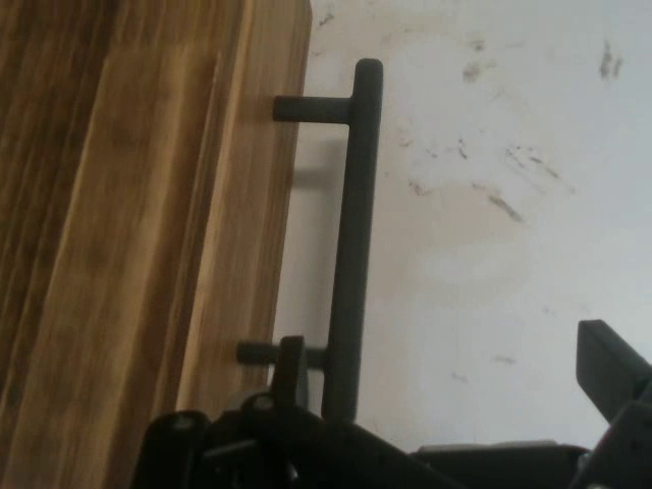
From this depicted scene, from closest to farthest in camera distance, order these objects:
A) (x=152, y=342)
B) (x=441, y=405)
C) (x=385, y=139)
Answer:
(x=152, y=342), (x=441, y=405), (x=385, y=139)

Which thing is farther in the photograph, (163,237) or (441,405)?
(441,405)

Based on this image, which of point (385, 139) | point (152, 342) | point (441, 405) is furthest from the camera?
point (385, 139)

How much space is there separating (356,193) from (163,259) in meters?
0.122

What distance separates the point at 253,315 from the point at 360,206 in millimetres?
77

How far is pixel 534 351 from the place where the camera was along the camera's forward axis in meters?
0.324

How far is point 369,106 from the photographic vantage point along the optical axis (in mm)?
327

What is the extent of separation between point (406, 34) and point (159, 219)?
0.780 feet

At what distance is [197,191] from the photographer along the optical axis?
9.05 inches

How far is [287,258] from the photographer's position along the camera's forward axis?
35.9 cm

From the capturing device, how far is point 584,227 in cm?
34.1

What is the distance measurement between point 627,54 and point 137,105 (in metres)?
0.288

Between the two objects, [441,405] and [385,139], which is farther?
[385,139]

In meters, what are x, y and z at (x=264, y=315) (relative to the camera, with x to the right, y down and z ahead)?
(-0.032, 0.037, 0.319)

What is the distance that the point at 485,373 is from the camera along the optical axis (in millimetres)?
323

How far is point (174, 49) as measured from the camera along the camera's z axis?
249 mm

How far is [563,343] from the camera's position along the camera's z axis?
0.323m

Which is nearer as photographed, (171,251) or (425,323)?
(171,251)

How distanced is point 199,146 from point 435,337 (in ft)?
0.557

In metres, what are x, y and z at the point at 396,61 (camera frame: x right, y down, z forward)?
(0.044, -0.115, 0.391)

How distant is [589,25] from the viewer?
379 mm

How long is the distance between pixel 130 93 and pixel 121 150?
0.025m

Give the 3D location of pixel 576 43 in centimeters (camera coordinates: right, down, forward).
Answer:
(15.1, -12.2, 37.6)
